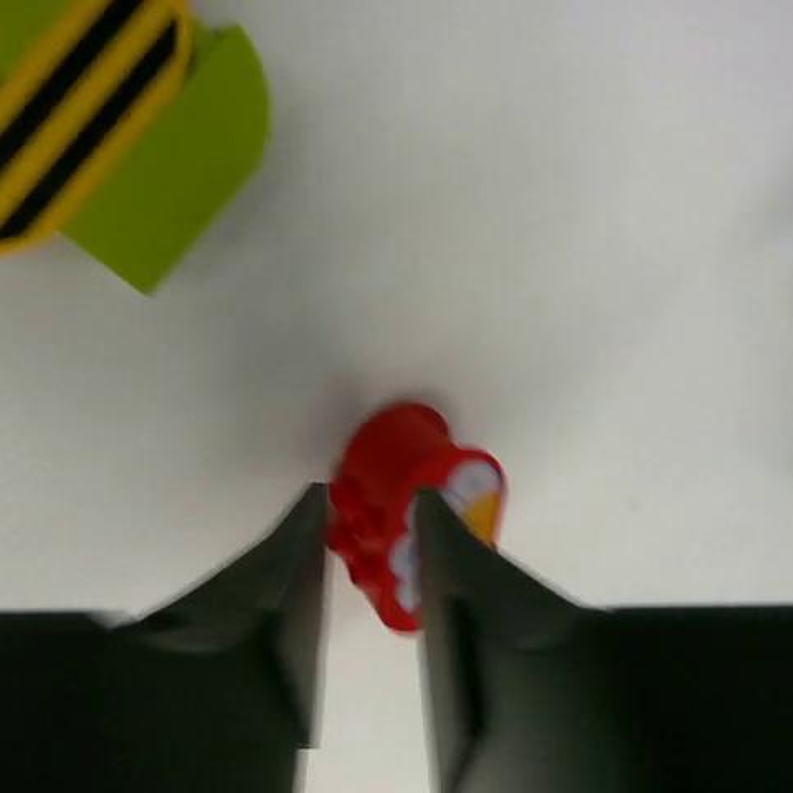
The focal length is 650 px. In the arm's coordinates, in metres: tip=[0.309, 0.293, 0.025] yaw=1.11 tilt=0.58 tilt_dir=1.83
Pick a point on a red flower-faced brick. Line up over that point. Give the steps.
Red flower-faced brick: at (410, 455)
Going straight down, the gripper lands at: (297, 414)
Error right in the picture ~ 0.023 m
Error up in the picture ~ -0.005 m
Picture right, in the arm's axes = (cos(yaw), sin(yaw)) = (cos(1.11), sin(1.11)) = (0.445, 0.896)
Picture up, in the arm's axes = (-sin(yaw), cos(yaw)) = (-0.896, 0.445)
Move = error right * picture right + error up * picture up = 0.023 * (0.445, 0.896) + (-0.005) * (-0.896, 0.445) = (0.015, 0.018) m
New position = tip + move = (0.309, 0.293) + (0.015, 0.018) = (0.324, 0.311) m
Length of the move = sqrt(0.015**2 + 0.018**2) = 0.023 m
Lined up already (within 0.02 m)? 0.023 >= 0.02, so no
